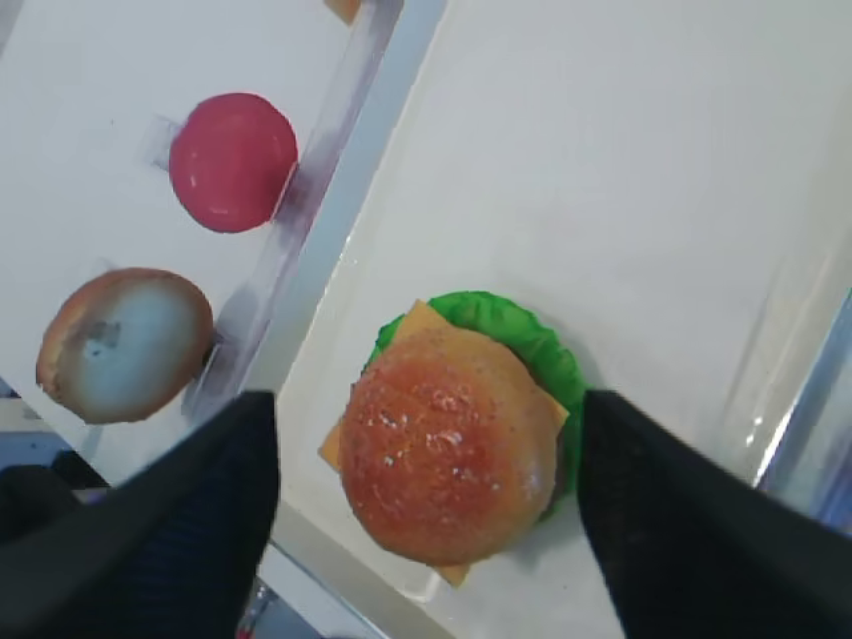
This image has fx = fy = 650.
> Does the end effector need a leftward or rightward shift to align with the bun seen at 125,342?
left
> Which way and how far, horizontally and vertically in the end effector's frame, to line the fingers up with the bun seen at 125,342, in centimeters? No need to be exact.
left: 17; down: 9
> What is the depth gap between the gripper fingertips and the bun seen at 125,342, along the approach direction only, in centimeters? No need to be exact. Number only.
22
